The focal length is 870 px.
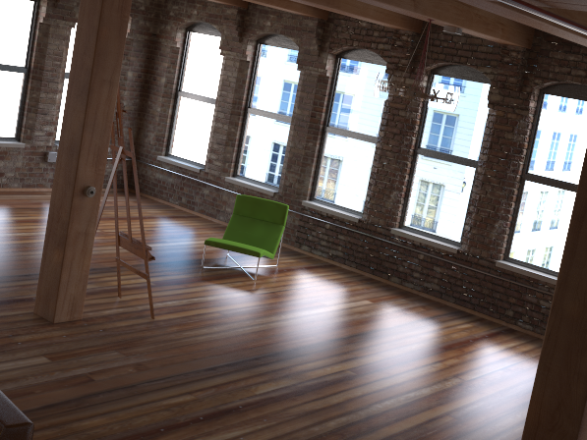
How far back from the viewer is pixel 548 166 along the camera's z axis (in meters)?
9.78

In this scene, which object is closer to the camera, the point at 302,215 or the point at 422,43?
the point at 422,43

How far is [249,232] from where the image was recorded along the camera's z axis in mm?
10580

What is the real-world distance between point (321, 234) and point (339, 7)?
3449mm

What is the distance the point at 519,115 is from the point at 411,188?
1739mm

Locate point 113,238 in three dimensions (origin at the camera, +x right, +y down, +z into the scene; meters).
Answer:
(-2.19, 0.22, 10.71)

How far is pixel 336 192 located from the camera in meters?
11.6

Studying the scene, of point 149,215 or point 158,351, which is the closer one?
point 158,351

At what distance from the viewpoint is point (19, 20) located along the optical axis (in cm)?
1196

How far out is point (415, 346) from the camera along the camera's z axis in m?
8.57

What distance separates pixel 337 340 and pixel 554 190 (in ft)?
10.6

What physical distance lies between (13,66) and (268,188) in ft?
12.9

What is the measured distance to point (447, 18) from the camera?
8120 mm

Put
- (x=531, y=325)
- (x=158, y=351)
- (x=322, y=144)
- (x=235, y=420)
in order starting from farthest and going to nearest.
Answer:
(x=322, y=144), (x=531, y=325), (x=158, y=351), (x=235, y=420)

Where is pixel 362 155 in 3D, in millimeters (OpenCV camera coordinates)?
(901, -844, 11347)

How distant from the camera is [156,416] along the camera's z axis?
5967mm

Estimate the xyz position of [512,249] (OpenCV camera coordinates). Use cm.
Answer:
(254, 35, 1006)

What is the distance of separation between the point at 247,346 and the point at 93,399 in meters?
1.89

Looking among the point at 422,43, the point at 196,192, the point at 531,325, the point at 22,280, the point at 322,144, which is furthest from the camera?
the point at 196,192

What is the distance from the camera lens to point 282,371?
7230 millimetres

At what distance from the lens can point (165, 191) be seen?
44.3 ft

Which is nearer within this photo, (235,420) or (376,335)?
(235,420)

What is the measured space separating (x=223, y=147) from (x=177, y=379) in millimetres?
6438
